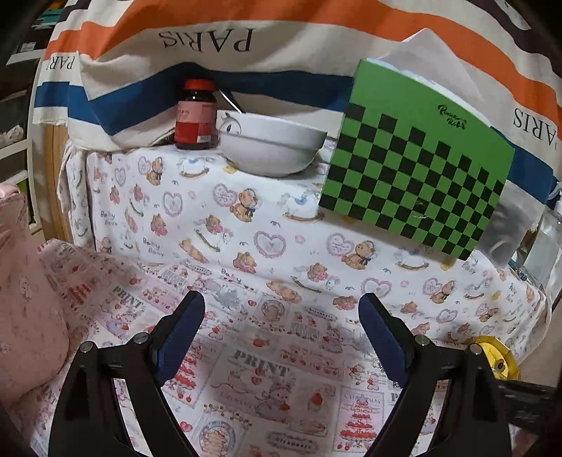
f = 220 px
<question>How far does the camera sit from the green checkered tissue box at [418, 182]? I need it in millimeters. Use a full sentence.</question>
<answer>The green checkered tissue box at [418, 182] lies at roughly 147 mm from the camera.</answer>
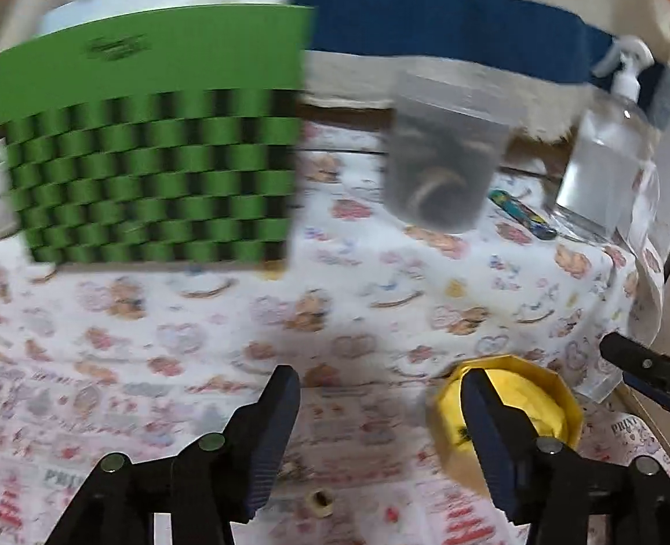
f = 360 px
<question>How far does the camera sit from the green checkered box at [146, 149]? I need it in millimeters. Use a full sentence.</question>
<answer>The green checkered box at [146, 149] lies at roughly 145 mm from the camera.</answer>
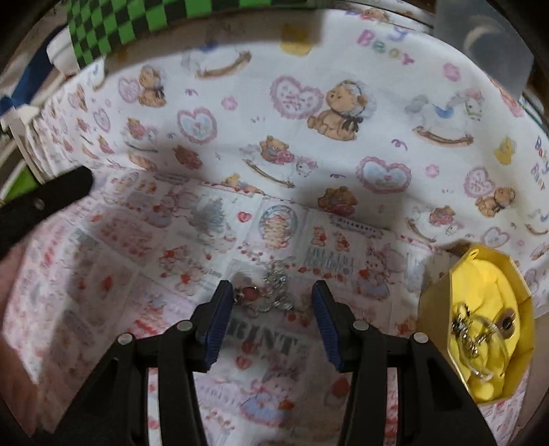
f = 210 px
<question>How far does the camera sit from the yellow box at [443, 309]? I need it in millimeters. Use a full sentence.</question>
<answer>The yellow box at [443, 309] lies at roughly 86 mm from the camera.</answer>
